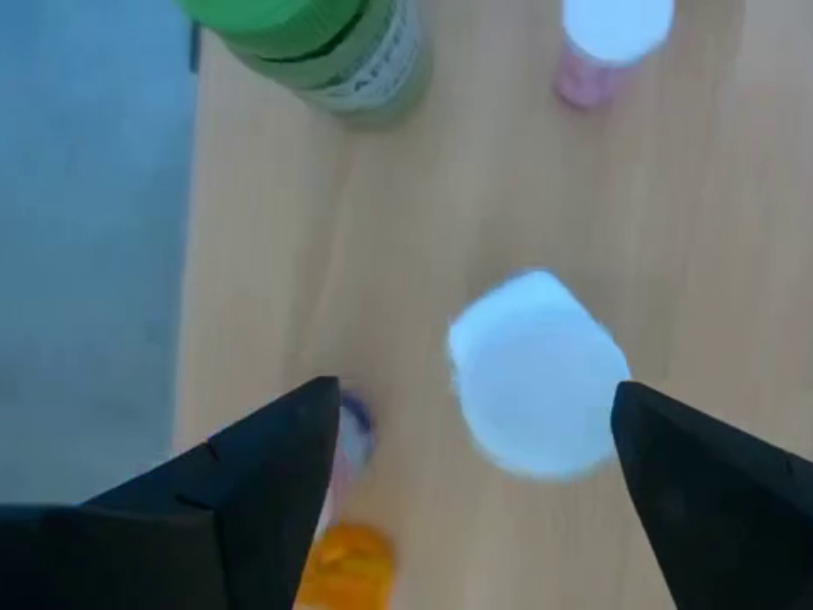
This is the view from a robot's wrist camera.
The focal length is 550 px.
Does the end effector need a leftward or rightward shift to align with the pink bottle at <607, 41>?
right
Project the fingertip-to-pink bottle at <607, 41> vector onto the approach axis: how long is it, in cm? Leave out the unit.
5.5
Where is the pink bottle at <607, 41> vertically relative to where my hand is pointing, in the wrist camera image, in cm?
7.2 up
